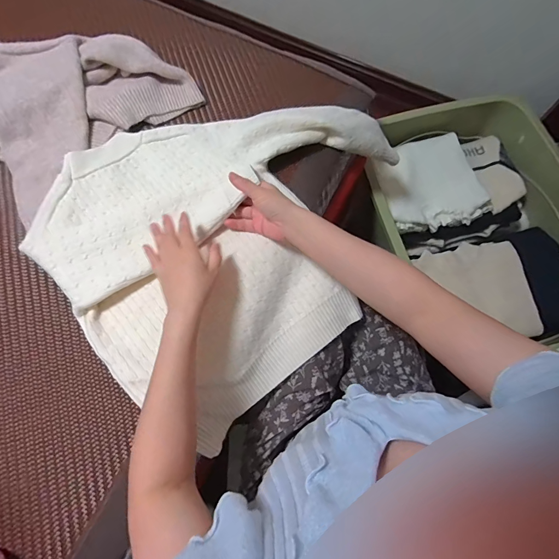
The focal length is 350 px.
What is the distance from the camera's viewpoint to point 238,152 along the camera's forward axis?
57.6 centimetres

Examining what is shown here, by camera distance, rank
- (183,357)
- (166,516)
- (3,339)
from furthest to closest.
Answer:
(3,339) > (183,357) > (166,516)

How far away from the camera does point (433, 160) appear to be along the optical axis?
83.3 centimetres

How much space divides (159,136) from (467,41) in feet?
3.96

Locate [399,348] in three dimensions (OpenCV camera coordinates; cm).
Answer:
(20.1, 11.5, 58.0)

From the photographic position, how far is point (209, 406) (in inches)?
19.09

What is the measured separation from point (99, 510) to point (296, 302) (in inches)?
14.70

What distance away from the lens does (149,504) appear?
324 mm

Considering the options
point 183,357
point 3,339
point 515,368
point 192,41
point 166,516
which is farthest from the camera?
point 192,41

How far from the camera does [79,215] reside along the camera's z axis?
1.751 ft

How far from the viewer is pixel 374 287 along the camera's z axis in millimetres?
441

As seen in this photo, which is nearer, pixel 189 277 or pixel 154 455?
pixel 154 455

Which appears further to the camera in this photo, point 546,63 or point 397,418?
point 546,63

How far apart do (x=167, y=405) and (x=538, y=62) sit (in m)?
1.38

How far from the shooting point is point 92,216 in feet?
1.77

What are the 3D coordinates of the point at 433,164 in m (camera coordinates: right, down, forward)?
(0.373, -0.279, 0.836)

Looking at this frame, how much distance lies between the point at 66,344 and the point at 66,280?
93mm

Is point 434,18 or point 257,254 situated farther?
point 434,18

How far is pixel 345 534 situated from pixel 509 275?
721mm

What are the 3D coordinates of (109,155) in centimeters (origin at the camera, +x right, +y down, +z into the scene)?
(-27.8, -20.2, 56.3)

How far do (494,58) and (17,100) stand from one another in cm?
138.0

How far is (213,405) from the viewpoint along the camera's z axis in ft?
1.60

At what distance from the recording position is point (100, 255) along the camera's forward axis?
507mm
